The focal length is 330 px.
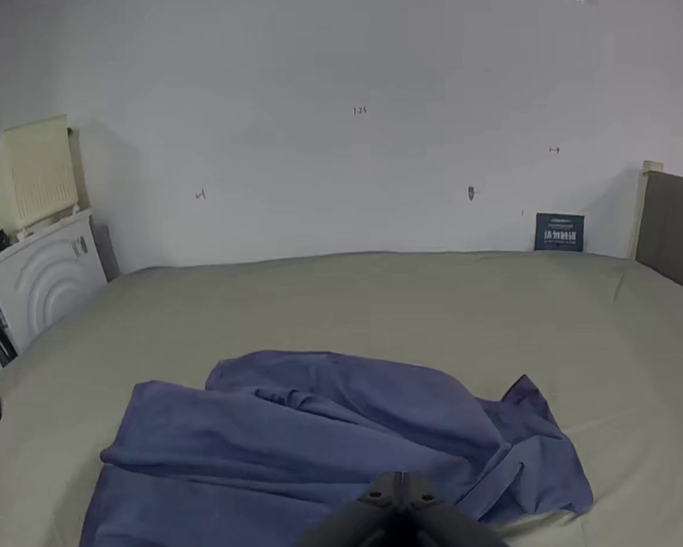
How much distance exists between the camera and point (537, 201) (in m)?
0.928

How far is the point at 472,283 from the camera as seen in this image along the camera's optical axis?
0.736 metres

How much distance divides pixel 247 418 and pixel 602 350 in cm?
54.6

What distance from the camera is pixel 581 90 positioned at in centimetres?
76.6

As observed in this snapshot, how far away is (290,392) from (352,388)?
0.080 metres

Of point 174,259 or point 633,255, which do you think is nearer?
point 633,255

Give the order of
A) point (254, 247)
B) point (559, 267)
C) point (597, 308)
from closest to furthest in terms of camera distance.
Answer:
point (597, 308)
point (559, 267)
point (254, 247)

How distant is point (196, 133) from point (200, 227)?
1.184 ft

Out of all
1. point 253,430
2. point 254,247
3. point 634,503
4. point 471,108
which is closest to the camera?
point 634,503

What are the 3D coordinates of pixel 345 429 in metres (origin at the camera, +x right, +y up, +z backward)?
(0.000, -0.161, -0.323)

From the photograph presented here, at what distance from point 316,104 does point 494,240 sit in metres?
0.726

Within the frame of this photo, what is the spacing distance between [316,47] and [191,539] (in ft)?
3.969

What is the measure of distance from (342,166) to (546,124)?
2.148 ft

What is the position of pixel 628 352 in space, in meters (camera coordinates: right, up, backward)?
(0.466, -0.112, -0.391)

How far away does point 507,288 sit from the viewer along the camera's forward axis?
68.5 centimetres

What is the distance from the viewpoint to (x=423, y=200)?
3.357 ft

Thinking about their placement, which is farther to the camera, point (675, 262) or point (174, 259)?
point (174, 259)

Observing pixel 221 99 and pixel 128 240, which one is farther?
pixel 128 240

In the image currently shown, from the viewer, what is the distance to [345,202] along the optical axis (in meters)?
1.088

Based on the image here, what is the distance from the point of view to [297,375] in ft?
1.532

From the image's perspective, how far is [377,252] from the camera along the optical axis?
3.499 ft

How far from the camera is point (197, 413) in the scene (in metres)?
0.400

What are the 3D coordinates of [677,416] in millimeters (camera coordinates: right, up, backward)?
(432, -170, -246)
